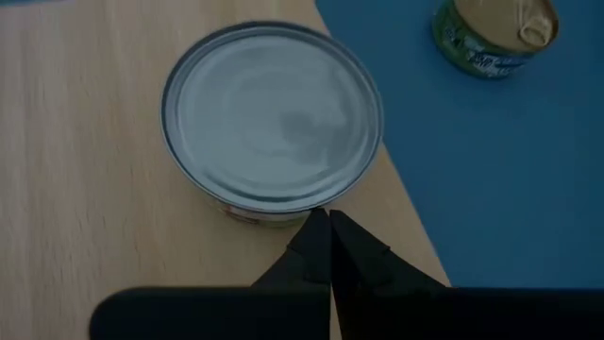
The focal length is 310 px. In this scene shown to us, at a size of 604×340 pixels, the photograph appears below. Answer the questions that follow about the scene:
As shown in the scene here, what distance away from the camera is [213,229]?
5.19 inches

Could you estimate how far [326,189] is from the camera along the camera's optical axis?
0.11 meters

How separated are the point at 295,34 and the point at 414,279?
10.9cm

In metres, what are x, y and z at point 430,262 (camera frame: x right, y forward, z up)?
(0.058, 0.139, -0.041)

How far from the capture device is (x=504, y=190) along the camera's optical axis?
213 millimetres

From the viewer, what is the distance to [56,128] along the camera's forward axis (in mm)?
138

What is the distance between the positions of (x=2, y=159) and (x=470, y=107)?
0.933 ft

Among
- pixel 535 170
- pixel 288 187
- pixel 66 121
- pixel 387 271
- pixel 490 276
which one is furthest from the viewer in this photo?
pixel 535 170

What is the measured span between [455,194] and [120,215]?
0.647 feet

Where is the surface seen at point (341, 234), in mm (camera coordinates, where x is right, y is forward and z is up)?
(10, 84, -17)

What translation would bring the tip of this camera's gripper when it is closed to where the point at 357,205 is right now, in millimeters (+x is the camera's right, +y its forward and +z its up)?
(15, 34, 4)

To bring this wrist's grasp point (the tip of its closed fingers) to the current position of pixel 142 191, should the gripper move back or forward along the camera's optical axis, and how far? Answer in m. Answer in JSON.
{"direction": "forward", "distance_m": 0.024}

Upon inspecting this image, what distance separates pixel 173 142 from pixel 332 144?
6.1 cm

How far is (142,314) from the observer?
0.04 m

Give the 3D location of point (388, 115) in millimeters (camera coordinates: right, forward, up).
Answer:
(61, 222, 42)

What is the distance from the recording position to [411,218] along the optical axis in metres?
0.14

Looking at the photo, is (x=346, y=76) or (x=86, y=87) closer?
(x=346, y=76)

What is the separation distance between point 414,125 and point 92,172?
19.9 cm

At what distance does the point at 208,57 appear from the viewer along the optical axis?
0.12 meters

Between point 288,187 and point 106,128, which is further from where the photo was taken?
point 106,128

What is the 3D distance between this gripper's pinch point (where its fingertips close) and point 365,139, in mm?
36

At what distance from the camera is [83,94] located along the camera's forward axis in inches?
5.73

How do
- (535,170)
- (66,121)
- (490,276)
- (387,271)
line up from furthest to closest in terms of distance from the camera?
(535,170)
(490,276)
(66,121)
(387,271)

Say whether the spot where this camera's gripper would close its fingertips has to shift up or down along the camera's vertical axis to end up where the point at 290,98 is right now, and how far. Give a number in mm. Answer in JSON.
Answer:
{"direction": "up", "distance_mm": 49}

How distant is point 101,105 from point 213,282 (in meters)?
0.10

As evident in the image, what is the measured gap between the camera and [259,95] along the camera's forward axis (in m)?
0.12
